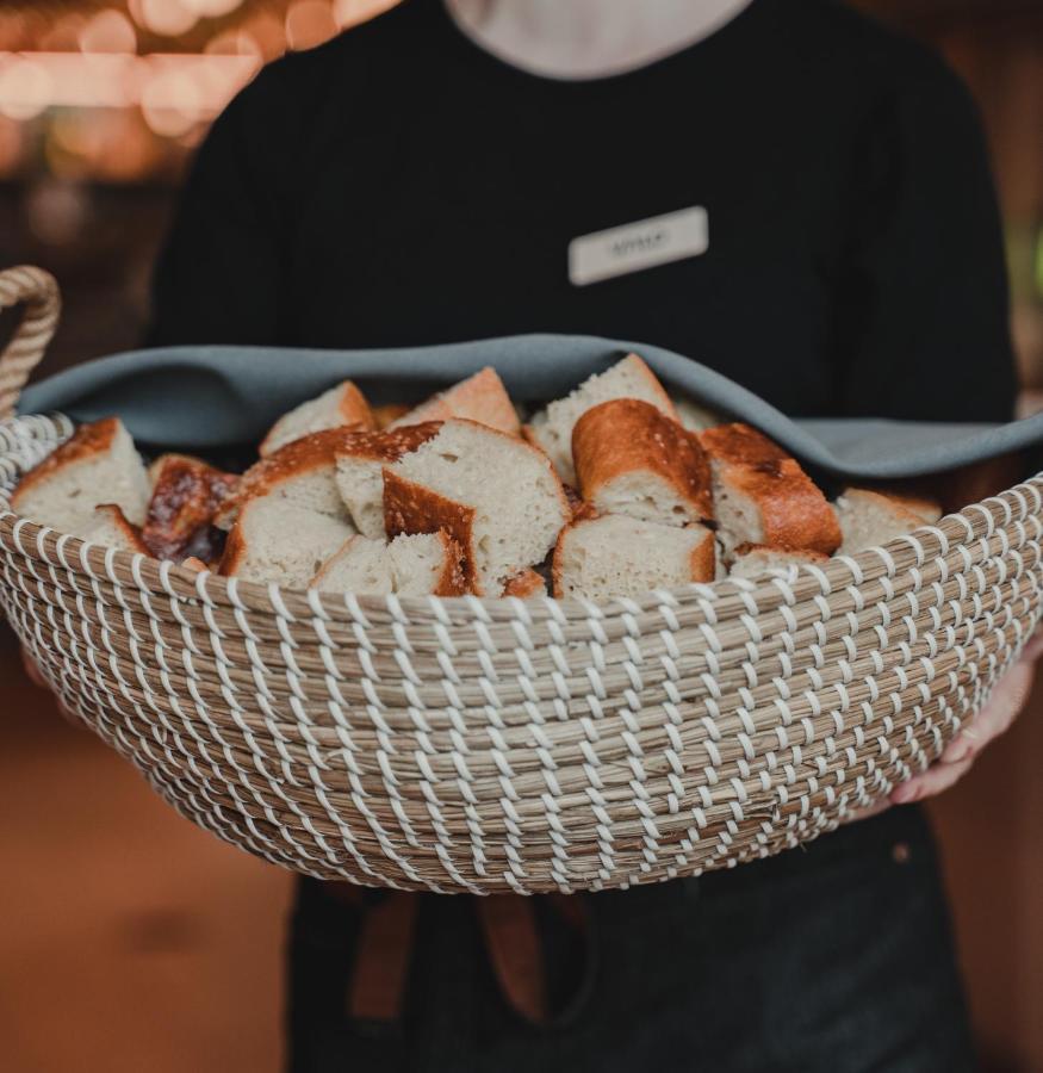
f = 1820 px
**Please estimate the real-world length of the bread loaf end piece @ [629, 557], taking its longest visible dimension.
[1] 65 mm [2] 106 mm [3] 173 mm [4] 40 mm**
[1]

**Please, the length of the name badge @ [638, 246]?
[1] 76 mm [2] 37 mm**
[1]

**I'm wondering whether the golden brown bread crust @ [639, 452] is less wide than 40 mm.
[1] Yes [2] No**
[2]

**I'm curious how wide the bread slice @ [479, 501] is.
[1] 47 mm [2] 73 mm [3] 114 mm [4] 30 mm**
[2]

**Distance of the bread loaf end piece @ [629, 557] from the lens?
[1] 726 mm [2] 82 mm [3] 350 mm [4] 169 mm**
[1]

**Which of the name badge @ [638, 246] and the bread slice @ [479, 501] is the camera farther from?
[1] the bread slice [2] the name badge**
[2]

